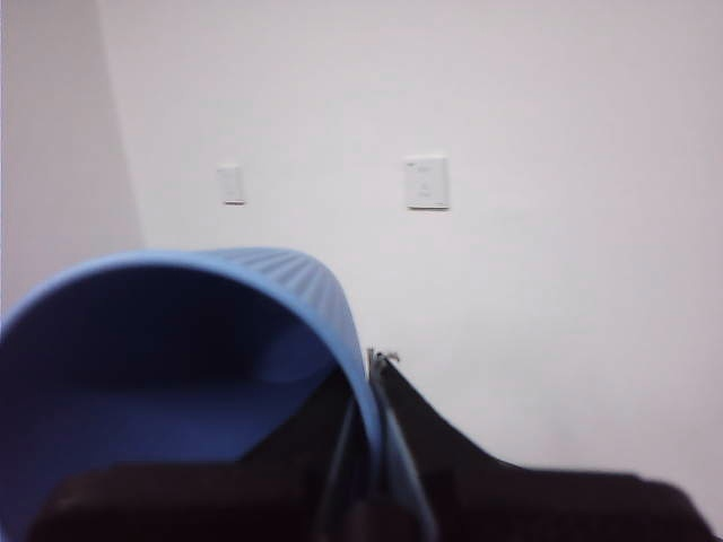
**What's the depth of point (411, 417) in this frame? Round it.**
Approximately 10 centimeters

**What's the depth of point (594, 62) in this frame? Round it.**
Approximately 74 centimeters

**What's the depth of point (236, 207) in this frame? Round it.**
Approximately 115 centimeters

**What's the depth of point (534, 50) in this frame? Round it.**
Approximately 78 centimeters

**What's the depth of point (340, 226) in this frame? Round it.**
Approximately 104 centimeters

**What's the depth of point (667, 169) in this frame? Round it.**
Approximately 73 centimeters

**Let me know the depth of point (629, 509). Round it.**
Approximately 5 centimeters

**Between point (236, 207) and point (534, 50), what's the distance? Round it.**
Approximately 69 centimeters

